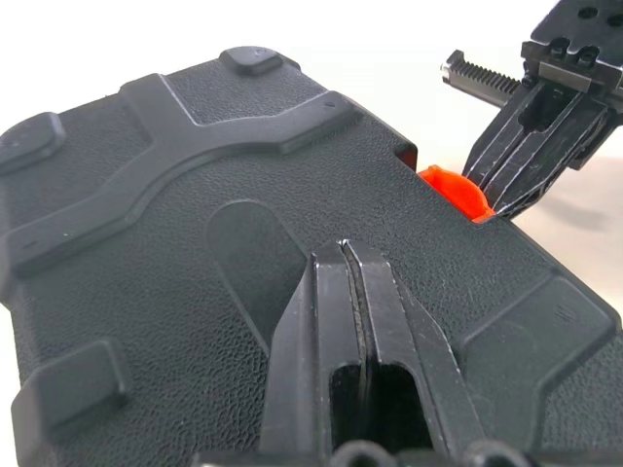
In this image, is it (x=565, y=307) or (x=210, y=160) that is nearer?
(x=565, y=307)

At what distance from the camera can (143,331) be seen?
0.332 ft

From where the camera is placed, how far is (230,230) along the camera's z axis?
0.394 feet

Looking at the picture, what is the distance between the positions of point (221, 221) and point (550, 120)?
0.13m

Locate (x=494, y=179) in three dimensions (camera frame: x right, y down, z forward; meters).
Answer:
(0.068, -0.021, 0.142)

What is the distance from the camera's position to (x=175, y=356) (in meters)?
0.10

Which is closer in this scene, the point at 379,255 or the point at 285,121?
the point at 379,255

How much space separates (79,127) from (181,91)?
4.3 centimetres

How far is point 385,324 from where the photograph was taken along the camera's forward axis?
0.06m

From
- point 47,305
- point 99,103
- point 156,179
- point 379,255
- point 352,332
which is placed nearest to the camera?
point 352,332

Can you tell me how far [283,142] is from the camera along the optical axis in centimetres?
13.7

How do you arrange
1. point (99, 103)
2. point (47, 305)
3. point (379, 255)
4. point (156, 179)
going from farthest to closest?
point (99, 103)
point (156, 179)
point (47, 305)
point (379, 255)

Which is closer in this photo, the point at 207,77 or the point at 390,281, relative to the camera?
the point at 390,281

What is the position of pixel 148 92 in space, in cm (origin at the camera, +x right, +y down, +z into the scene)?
(-6.9, -6.0, 16.1)

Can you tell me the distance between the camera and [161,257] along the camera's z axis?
0.377 ft

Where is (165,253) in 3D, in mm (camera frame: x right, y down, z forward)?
(-44, 5, 115)

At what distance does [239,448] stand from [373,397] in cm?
4.1

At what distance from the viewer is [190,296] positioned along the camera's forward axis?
0.11m

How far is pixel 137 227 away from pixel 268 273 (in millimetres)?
46

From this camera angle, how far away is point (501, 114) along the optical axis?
0.15 meters

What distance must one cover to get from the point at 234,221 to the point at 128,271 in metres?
0.03

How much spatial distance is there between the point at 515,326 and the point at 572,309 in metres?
0.02

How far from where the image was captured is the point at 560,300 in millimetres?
105
